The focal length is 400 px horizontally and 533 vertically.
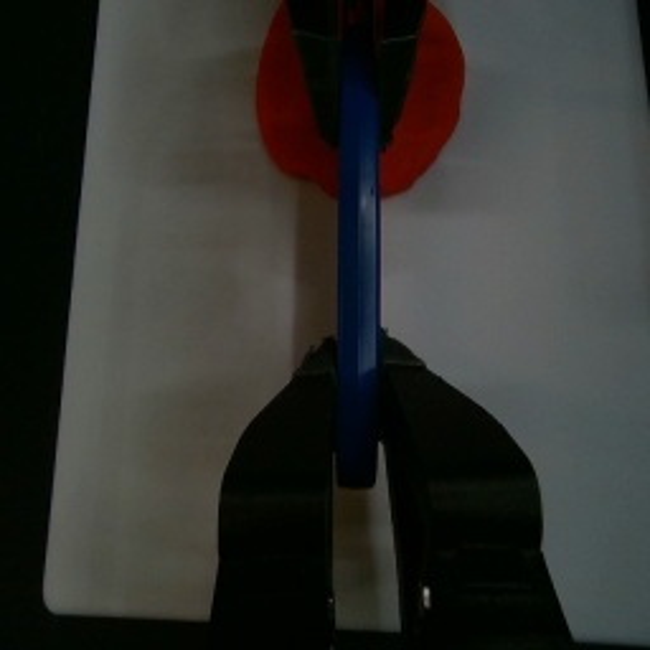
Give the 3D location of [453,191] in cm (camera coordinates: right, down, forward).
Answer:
(6.0, -4.7, 18.4)

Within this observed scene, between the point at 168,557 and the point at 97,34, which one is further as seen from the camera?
the point at 97,34

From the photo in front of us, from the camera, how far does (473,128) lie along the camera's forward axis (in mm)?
189

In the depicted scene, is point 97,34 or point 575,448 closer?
point 575,448

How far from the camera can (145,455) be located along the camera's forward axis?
0.580 feet

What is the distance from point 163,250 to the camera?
194mm

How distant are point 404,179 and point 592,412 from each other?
4.19 inches

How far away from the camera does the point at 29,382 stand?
0.625 feet

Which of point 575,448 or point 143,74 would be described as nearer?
point 575,448

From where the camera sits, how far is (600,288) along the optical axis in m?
0.17

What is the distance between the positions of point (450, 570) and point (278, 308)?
12.7 centimetres

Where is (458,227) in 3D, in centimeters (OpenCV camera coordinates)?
(6.1, -3.4, 18.1)

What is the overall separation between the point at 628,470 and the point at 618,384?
2.6 centimetres

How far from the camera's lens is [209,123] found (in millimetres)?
205

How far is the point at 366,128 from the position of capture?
0.13m

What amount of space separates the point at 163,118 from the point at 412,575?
200mm

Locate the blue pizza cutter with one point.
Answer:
(361,229)

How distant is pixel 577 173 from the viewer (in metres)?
0.18
